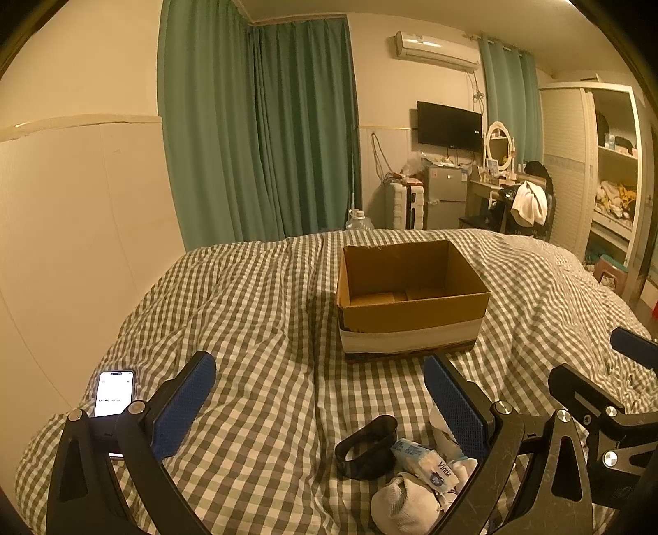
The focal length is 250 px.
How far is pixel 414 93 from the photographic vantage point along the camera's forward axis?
72.63 inches

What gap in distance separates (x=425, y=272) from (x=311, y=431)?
362 millimetres

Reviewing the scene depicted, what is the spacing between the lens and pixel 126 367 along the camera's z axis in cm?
29.1

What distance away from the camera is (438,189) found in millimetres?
1912

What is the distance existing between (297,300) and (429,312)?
247 mm

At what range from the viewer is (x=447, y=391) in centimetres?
8.8

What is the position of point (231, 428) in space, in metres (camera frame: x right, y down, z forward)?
(-0.090, 0.148, 0.205)

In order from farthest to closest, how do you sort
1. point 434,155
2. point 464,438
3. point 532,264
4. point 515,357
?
point 434,155
point 532,264
point 515,357
point 464,438

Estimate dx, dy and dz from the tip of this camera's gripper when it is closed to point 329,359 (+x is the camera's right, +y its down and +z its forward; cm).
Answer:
(1.1, 8.5, 22.9)

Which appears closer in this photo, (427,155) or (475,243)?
(475,243)

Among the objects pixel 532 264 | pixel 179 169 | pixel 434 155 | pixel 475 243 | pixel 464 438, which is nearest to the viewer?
pixel 464 438

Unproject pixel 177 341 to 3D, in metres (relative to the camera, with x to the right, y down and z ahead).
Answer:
(-0.227, 0.099, 0.339)

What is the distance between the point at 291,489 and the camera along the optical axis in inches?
6.50

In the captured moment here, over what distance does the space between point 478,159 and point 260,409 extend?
2.861 meters

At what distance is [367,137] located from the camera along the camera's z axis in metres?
2.057

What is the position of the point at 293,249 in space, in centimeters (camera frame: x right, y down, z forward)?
(-7.4, -7.2, 63.5)

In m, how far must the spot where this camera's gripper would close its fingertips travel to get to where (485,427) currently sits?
0.091

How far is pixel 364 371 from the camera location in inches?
13.28

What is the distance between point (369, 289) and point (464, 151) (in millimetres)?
2458

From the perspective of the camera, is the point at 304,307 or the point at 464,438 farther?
the point at 304,307

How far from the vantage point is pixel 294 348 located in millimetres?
369

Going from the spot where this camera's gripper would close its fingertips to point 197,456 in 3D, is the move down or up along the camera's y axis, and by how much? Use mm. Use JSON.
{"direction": "down", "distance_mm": 127}

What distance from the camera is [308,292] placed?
49.1 cm

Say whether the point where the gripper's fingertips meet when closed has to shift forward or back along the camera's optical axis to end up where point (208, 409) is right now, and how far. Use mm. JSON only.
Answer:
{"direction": "forward", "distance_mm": 91}

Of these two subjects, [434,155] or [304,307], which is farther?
[434,155]

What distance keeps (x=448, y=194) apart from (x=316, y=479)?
2254 mm

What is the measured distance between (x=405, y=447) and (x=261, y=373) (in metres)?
0.192
